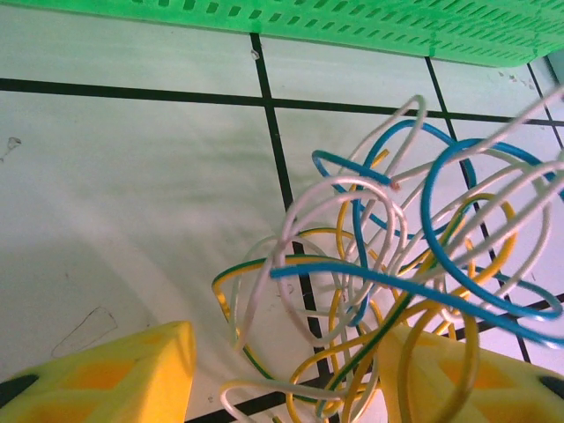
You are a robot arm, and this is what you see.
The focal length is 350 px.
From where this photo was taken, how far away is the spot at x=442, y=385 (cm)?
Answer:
Approximately 6.3 cm
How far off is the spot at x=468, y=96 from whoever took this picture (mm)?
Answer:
Approximately 189 mm
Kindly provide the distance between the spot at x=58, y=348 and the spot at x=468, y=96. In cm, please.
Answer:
Approximately 21.2 cm
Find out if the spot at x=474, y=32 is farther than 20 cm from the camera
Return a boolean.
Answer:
False
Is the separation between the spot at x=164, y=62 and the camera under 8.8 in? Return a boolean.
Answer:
True
